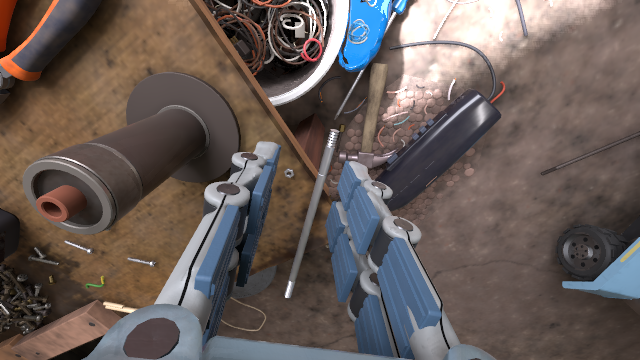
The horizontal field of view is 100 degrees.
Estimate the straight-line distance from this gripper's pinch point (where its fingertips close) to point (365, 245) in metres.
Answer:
0.048

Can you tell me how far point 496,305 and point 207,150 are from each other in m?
0.889

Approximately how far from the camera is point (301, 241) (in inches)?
10.78

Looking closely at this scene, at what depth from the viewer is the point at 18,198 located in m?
0.280

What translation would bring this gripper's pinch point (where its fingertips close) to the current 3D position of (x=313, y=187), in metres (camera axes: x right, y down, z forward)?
(0.002, -0.006, 0.105)

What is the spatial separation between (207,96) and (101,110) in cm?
9.9

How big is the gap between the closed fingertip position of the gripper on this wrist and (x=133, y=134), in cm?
11.2

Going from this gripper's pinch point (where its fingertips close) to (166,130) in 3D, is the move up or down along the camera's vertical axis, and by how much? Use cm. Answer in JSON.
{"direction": "up", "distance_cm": 4.7}

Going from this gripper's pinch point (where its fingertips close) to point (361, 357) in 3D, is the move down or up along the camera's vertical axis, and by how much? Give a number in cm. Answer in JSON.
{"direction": "down", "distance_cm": 2.2}

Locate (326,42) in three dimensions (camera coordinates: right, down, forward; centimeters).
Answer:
(1.0, -21.1, 41.5)

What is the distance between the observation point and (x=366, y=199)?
0.117 m

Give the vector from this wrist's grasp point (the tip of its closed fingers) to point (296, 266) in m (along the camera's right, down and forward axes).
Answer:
(-0.017, 0.079, 0.141)

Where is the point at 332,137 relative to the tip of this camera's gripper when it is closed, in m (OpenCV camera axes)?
(0.019, -0.048, 0.074)

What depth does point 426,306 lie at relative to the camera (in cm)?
6.9

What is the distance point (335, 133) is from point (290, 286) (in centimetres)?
18.4

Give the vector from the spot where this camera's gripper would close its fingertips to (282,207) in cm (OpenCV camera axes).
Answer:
(-2.8, 1.4, 11.7)

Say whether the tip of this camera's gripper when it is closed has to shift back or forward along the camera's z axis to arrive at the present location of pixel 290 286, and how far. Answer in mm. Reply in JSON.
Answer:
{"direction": "forward", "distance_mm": 156}

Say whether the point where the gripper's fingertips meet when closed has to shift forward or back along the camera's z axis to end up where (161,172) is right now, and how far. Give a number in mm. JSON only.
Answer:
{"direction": "forward", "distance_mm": 23}

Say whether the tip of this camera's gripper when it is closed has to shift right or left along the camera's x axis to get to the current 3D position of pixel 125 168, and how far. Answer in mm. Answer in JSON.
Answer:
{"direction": "left", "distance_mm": 94}

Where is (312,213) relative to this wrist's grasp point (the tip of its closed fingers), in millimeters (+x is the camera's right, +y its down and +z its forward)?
(1, 18, 109)
